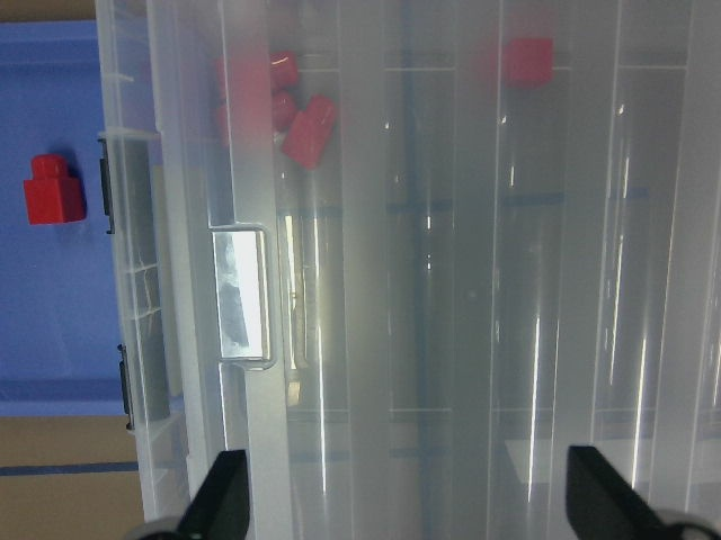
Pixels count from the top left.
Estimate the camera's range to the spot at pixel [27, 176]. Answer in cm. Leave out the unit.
45.4
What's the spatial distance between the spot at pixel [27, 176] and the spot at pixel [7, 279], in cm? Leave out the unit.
9.8
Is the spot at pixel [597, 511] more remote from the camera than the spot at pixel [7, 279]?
No
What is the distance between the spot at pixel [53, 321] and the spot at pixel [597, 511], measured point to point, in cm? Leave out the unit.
50.0
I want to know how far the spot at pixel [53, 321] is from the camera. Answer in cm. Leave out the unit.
48.5
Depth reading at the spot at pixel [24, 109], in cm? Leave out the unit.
44.1
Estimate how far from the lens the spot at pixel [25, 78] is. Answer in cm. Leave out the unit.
43.4
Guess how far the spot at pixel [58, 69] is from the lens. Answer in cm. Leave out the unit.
43.2
